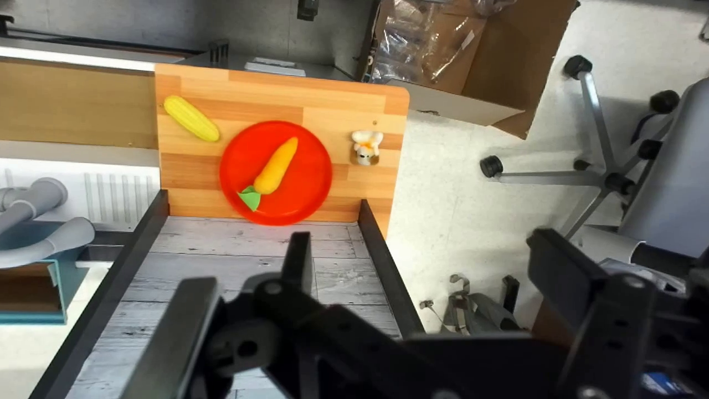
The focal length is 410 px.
1. Estimate the red plate at 296,200's real width, not how big it looks in the image.
18.0 centimeters.
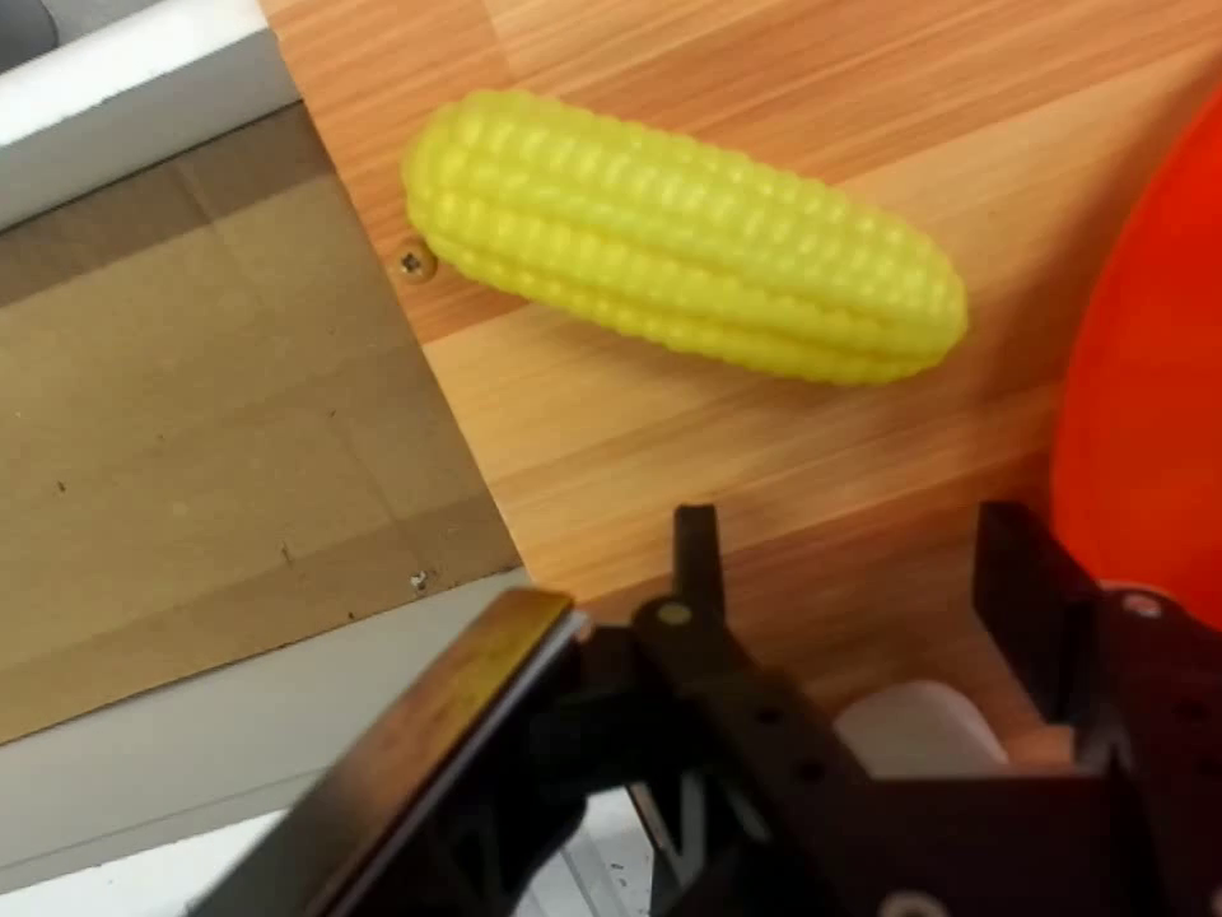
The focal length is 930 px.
2. Estimate the corn at 597,214's real width, not how big it looks in the image.
3.1 centimeters.
